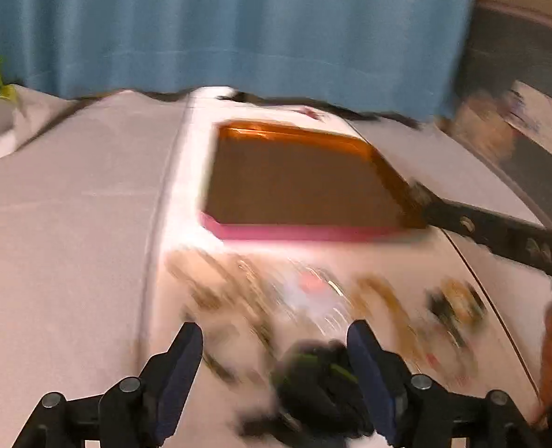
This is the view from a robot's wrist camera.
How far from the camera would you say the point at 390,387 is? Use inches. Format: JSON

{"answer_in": 2.7}

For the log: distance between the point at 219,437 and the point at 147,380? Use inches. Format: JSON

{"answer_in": 3.6}

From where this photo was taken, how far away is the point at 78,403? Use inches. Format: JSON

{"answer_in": 2.3}

